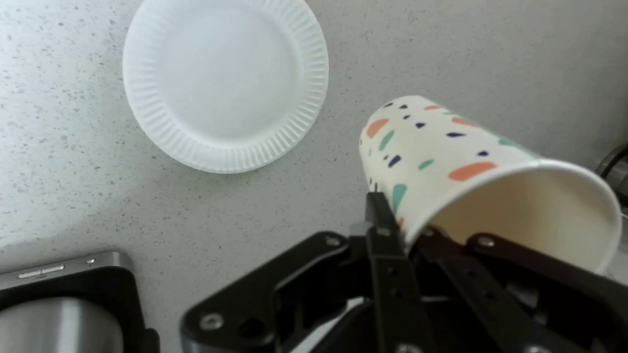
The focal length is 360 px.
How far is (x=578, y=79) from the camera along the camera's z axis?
742 millimetres

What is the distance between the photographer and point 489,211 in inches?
7.11

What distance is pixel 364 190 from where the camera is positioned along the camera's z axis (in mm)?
595

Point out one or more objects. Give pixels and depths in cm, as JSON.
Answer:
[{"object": "pale speckled countertop", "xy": [274, 211], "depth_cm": 52.6}, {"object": "white fluted-rim disposable plate", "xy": [230, 69], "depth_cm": 40.0}, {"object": "white tapered paper cup", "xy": [431, 142], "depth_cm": 14.8}]

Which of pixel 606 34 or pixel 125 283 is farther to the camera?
pixel 606 34

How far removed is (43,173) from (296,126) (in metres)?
0.277

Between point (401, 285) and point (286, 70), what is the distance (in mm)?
376

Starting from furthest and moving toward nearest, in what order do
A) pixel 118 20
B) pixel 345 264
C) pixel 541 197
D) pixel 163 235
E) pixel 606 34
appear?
pixel 606 34 → pixel 163 235 → pixel 118 20 → pixel 541 197 → pixel 345 264

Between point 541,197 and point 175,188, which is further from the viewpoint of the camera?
point 175,188

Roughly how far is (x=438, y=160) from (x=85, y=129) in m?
0.360

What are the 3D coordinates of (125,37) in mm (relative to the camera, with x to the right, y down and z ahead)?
(-181, -133, 340)

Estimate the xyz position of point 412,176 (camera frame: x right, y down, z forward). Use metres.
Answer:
(0.037, -0.001, 0.139)

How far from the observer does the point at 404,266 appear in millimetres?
99

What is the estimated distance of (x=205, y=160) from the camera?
42.8 cm

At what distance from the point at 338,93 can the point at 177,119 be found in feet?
0.685

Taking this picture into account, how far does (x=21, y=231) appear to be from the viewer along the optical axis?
378 mm

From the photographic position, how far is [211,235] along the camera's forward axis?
0.492 meters

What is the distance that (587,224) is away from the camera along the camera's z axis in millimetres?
143
